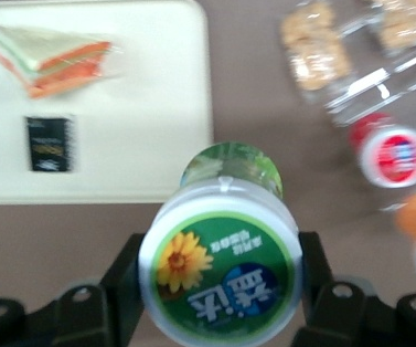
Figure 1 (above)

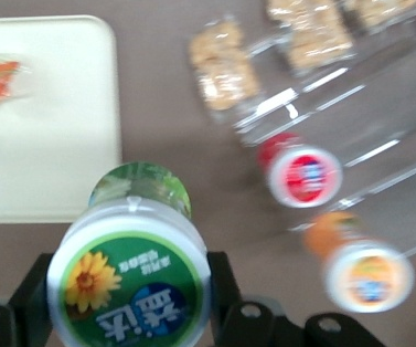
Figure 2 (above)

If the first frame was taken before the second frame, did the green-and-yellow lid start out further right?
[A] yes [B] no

[A] yes

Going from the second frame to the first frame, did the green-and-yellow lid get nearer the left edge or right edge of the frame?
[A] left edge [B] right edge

[B] right edge

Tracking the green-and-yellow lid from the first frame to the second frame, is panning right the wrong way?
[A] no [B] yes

[B] yes

